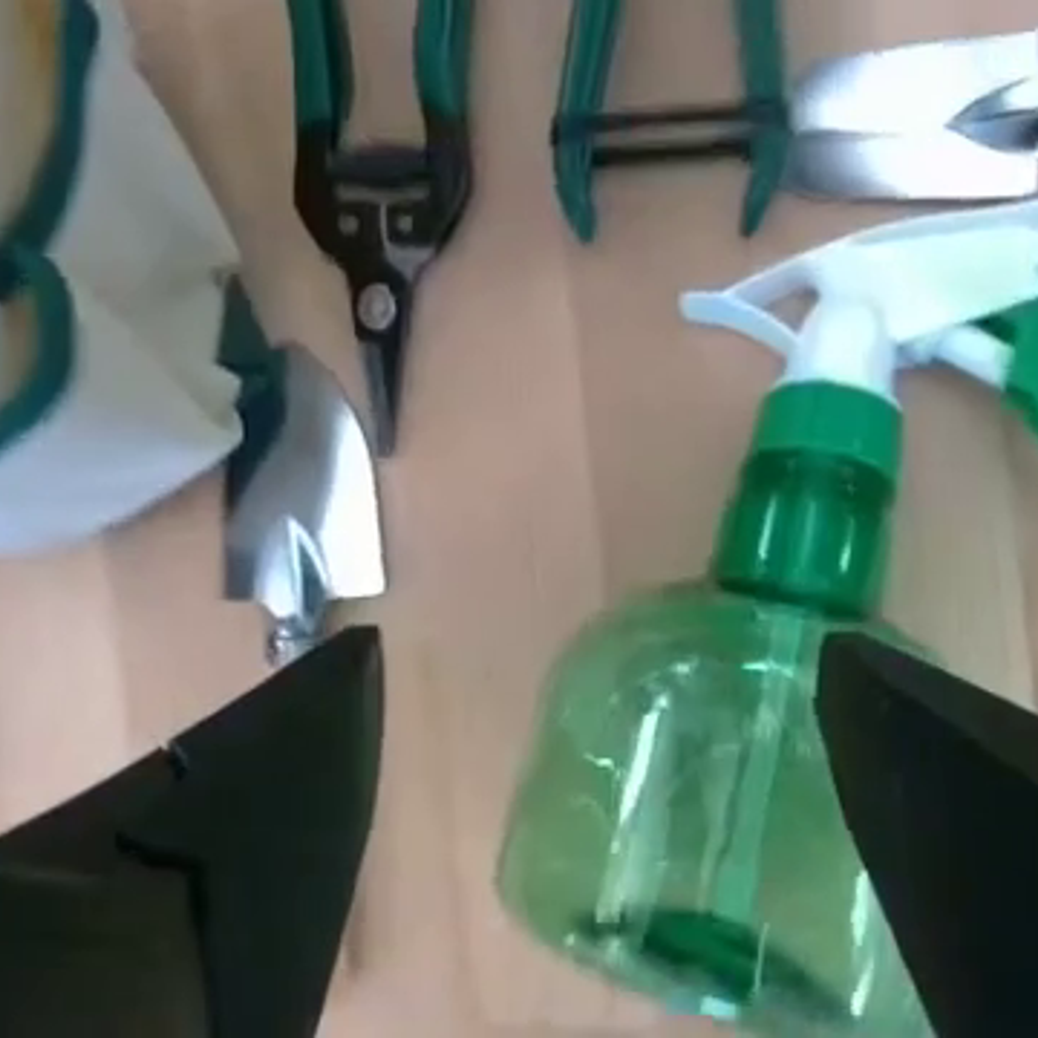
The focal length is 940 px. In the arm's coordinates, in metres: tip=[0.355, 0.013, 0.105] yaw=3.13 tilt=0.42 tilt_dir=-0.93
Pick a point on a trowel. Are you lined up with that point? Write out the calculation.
Trowel: pixel (307, 557)
Where the gripper would land: (672, 605)
Gap right in the picture ≈ -0.099 m
Gap up in the picture ≈ 0.003 m
Picture right, in the arm's axes = (cos(yaw), sin(yaw)) = (cos(3.13), sin(3.13)) = (-1.000, 0.012)
Picture up, in the arm's axes = (-sin(yaw), cos(yaw)) = (-0.012, -1.000)
Move = gap right * picture right + gap up * picture up = -0.099 * (-1.000, 0.012) + 0.003 * (-0.012, -1.000) = (0.099, -0.004) m
Target = tip + move = (0.355, 0.013) + (0.099, -0.004) = (0.454, 0.009) m
Distance to move = sqrt(0.099^2 + (-0.004)^2) = 0.099 m
Lined up (within 0.02 m)? 0.099 >= 0.02, so no
